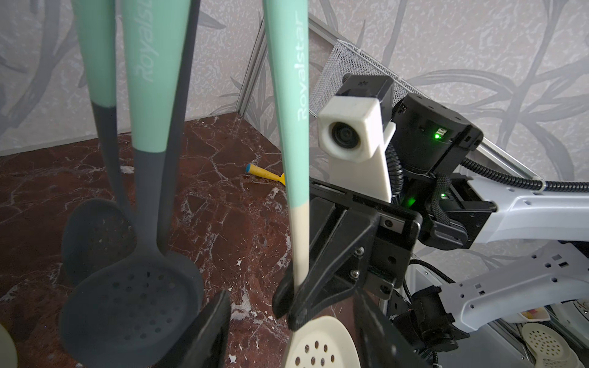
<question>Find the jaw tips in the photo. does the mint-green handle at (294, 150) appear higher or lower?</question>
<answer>Higher.</answer>
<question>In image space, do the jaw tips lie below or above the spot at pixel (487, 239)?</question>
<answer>Below.</answer>
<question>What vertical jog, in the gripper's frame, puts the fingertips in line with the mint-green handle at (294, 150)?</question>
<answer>6.0 centimeters up.</answer>
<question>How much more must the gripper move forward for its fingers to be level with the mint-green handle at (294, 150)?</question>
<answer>2.2 centimeters forward.</answer>
